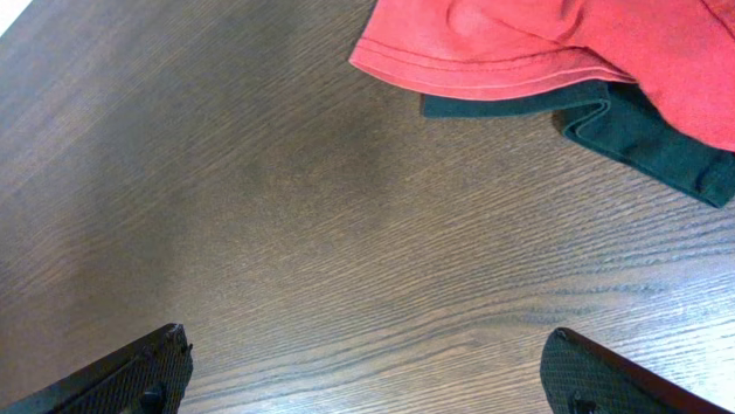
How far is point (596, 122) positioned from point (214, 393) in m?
0.322

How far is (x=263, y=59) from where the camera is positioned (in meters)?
0.269

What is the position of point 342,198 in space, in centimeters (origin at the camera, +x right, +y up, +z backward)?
(-1.6, 0.6, -25.0)

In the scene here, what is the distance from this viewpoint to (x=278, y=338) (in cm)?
27.3

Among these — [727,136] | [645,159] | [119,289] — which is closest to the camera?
[727,136]

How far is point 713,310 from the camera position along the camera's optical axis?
180 millimetres

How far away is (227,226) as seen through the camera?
0.940ft

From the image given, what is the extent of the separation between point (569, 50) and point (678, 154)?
2.80 inches

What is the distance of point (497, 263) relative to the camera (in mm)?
216

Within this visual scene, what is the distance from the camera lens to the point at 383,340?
243mm

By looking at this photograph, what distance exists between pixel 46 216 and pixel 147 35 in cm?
21.4

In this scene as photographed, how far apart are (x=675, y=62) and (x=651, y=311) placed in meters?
0.118

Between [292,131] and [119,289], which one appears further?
[119,289]

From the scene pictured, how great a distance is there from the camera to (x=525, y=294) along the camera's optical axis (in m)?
0.211

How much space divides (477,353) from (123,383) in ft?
0.640

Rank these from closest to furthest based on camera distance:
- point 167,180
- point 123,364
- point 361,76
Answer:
1. point 123,364
2. point 361,76
3. point 167,180

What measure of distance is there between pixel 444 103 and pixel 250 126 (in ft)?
0.464

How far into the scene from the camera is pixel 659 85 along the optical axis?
166mm

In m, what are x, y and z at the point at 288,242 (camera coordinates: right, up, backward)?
(-0.056, -0.025, -0.267)

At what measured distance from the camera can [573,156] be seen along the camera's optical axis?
0.200 m

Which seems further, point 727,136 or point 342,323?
point 342,323

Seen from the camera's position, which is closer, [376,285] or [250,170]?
[376,285]

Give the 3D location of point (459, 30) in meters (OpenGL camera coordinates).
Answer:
(0.052, 0.099, -0.213)
